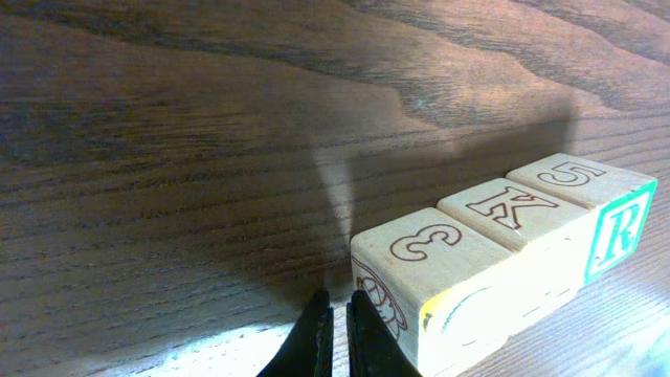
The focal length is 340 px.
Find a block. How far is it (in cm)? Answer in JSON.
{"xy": [605, 189], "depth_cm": 9.9}
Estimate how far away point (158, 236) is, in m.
0.071
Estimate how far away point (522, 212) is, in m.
0.094
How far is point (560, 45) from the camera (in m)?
0.108
